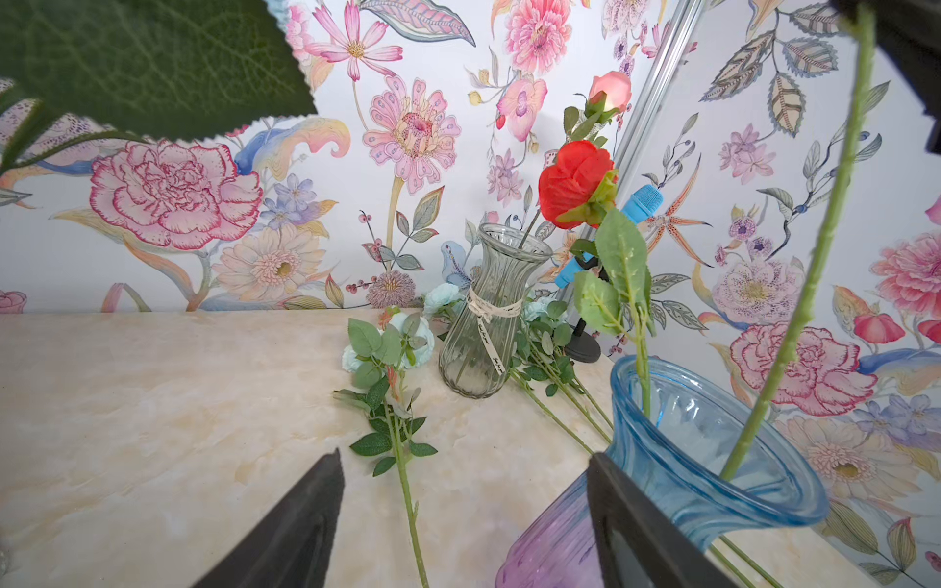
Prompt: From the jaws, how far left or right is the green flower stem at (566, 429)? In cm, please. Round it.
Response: About 14cm to the right, I think.

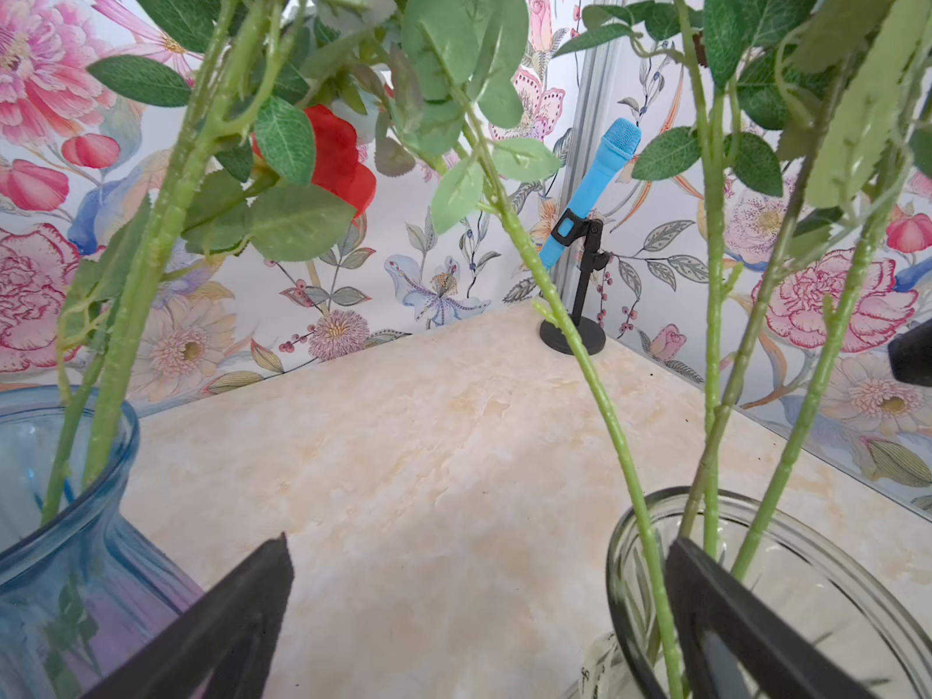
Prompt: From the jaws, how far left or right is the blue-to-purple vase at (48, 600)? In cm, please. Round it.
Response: About 16cm to the left, I think.

